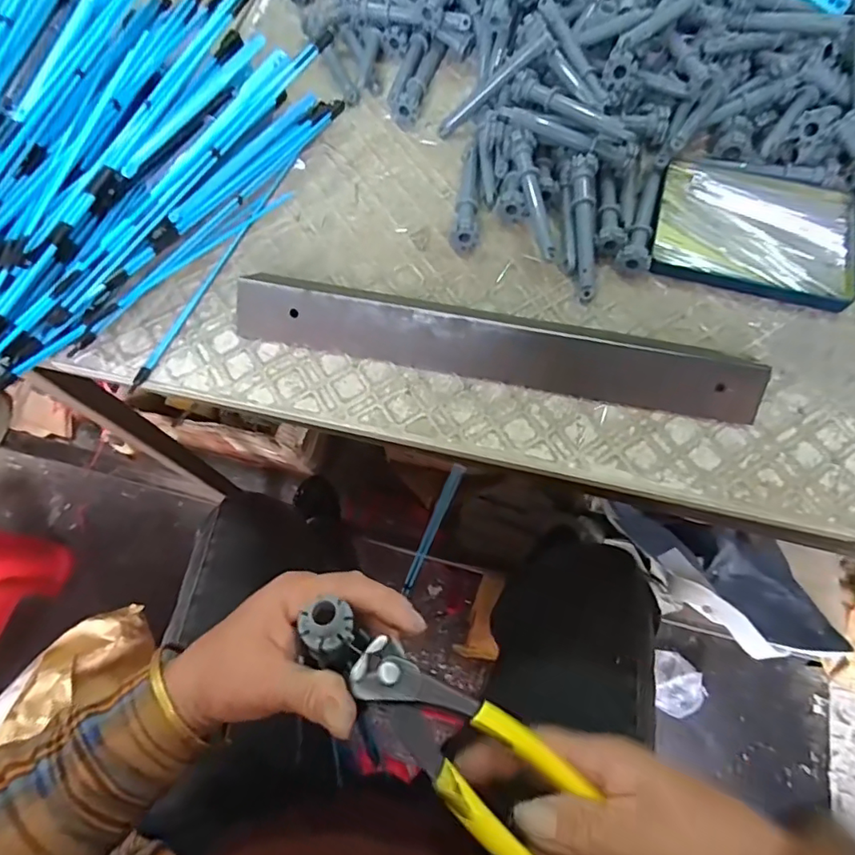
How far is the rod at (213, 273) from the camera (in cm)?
35.2
